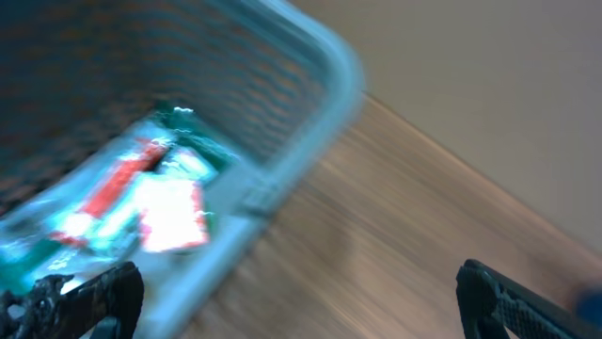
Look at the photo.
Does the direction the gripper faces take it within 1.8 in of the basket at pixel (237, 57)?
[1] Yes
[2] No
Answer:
[2] No
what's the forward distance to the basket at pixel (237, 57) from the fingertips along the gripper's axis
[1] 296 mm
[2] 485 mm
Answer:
[1] 296 mm
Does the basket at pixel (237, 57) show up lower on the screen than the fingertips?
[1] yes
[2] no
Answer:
[2] no
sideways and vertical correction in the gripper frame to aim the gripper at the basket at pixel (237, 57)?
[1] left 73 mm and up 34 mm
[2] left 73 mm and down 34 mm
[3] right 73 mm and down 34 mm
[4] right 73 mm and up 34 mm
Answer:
[1] left 73 mm and up 34 mm
